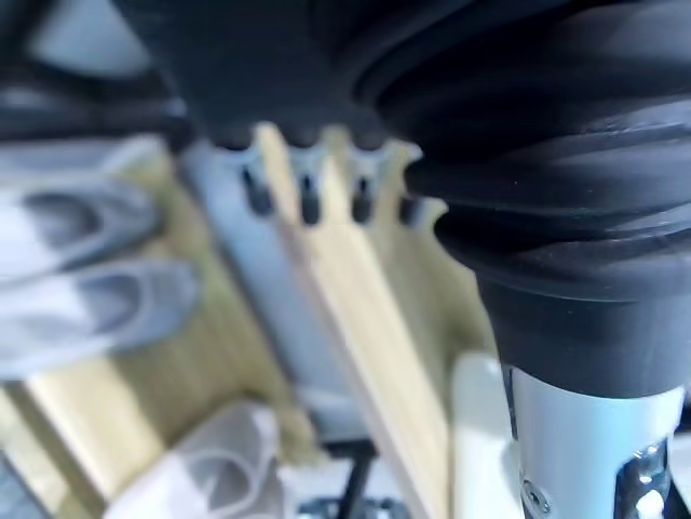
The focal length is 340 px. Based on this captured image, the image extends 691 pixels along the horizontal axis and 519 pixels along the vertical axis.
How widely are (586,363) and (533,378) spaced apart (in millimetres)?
14

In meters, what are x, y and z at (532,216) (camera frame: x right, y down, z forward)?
(0.033, -0.012, 0.063)

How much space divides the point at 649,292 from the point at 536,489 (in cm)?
7.1

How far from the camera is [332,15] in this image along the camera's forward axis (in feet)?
0.20

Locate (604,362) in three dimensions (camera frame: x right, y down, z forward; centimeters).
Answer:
(5.2, 1.7, 7.0)

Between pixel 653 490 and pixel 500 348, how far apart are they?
0.162 ft

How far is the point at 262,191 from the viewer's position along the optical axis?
0.15 metres

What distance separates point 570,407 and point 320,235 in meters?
0.16

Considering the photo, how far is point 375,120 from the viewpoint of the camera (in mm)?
97

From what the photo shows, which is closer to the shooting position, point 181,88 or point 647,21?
point 647,21

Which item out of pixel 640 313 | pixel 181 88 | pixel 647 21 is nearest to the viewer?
pixel 647 21

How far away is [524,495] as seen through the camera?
10.7 centimetres

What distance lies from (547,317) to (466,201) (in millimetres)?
31

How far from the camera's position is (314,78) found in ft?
0.25

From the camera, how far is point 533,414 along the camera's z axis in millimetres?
88

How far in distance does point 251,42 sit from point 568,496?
0.443 ft

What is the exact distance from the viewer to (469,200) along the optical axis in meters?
0.07

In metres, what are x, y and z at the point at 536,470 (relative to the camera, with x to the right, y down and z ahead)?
(0.051, 0.053, 0.094)

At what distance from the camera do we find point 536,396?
3.37 inches

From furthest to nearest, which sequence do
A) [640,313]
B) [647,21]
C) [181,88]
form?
[181,88], [640,313], [647,21]

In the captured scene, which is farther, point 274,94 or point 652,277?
point 274,94

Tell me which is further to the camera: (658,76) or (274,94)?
(274,94)

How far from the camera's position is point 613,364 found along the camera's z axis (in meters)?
0.07
